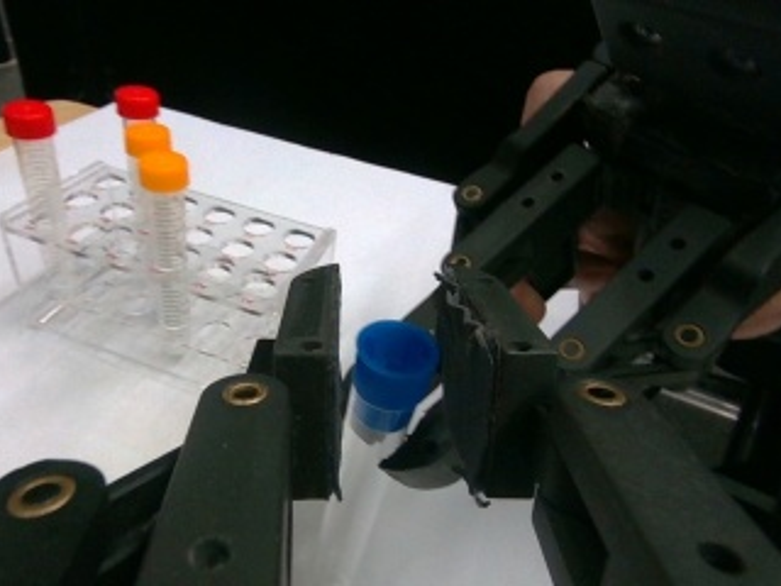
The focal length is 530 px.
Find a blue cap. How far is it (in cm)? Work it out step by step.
Pixel: (394, 362)
Endpoints: (391, 434), (398, 320)
Size in pixels = √((398 - 391)² + (434 - 320)²) = 114 px
Real size ≈ 2.5 cm
Depth = focal length · real size / size in pixels = 530 · 2.5 / 114 = 11.6 cm
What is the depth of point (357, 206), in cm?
46.1
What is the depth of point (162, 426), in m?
0.264
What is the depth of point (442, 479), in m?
0.123
